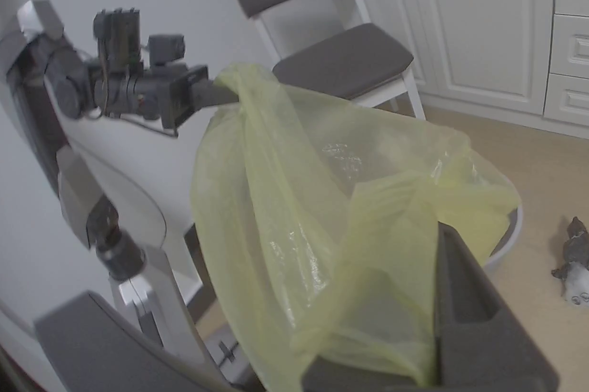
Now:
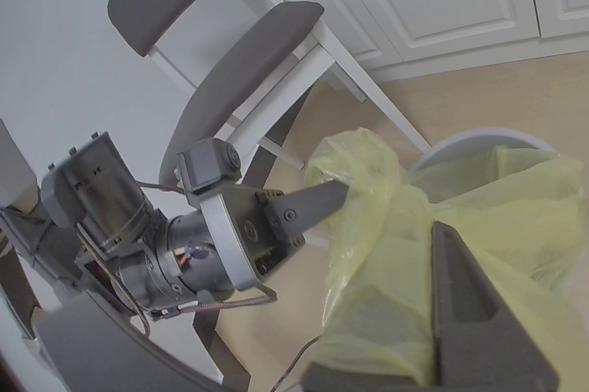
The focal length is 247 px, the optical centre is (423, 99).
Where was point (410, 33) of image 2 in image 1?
[452, 78]
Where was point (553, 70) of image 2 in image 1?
[543, 142]
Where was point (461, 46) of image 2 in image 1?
[484, 101]
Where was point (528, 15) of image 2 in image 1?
[538, 99]
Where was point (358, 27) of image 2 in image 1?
[416, 59]
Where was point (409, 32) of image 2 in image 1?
[452, 77]
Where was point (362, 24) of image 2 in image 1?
[420, 58]
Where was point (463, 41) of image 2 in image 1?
[488, 98]
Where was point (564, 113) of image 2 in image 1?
[538, 175]
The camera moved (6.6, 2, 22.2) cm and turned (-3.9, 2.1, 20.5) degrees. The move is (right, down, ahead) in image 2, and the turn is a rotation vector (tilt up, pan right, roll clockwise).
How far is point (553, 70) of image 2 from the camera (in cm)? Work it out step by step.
Same point in image 1: (543, 142)
Lens distortion: too large to triangulate
Depth by eye ≈ 60.4 cm
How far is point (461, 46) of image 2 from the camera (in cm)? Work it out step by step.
Same point in image 1: (484, 101)
Lens distortion: small
Corrected for the turn = (484, 101) rotated by (3.9, -2.1, -20.5) degrees = (469, 65)
Disparity in y = 65 − 46 = 19 px
Pixels from centre = 65 − 99 = -34 px
Depth = (focal length × move down − pixels from centre × move ahead) / disparity = (247 × 2 − (-34) × 22.2) / 19 = (494 − (-754.8)) / 19 = 1248.8 / 19 = 65.7 cm
